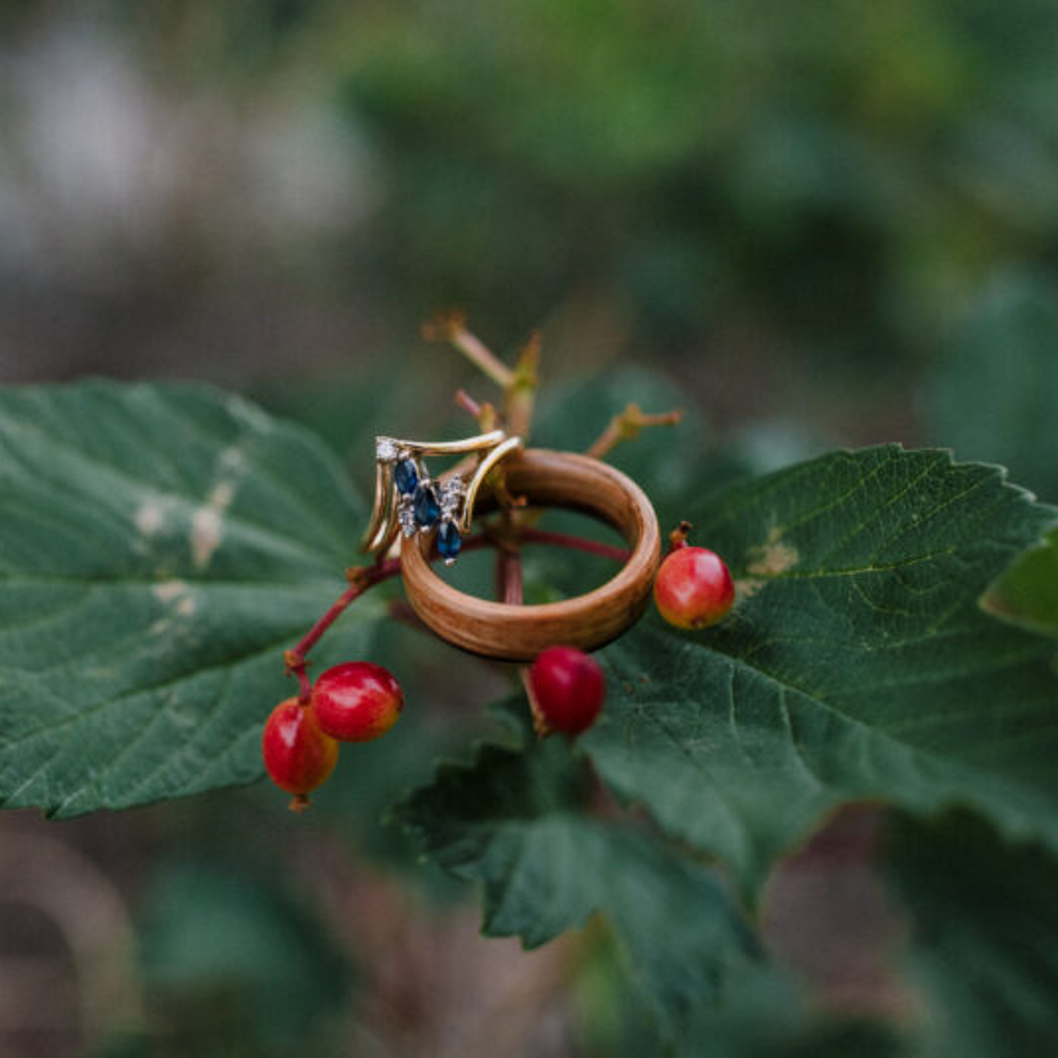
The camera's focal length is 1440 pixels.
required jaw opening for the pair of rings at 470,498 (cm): 2.5
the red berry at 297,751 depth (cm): 13.0
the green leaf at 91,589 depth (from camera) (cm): 14.9
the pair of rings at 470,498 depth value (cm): 12.7
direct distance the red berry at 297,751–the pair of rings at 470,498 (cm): 2.8
